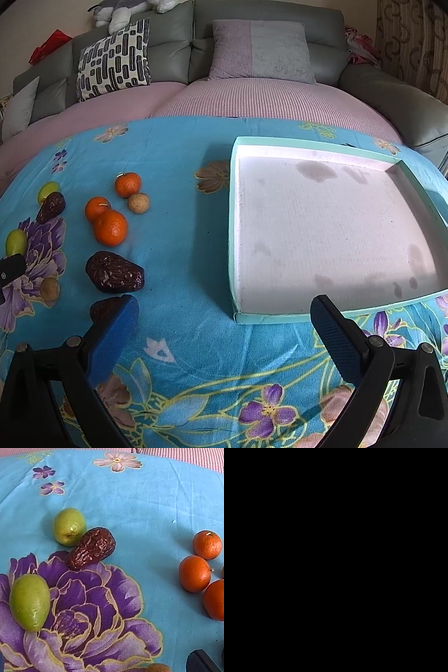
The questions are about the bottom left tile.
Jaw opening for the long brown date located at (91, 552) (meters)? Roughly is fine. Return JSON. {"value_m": 0.03}
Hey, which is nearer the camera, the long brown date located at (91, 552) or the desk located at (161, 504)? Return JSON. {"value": "long brown date"}
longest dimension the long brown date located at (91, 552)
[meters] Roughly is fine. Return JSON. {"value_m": 0.05}
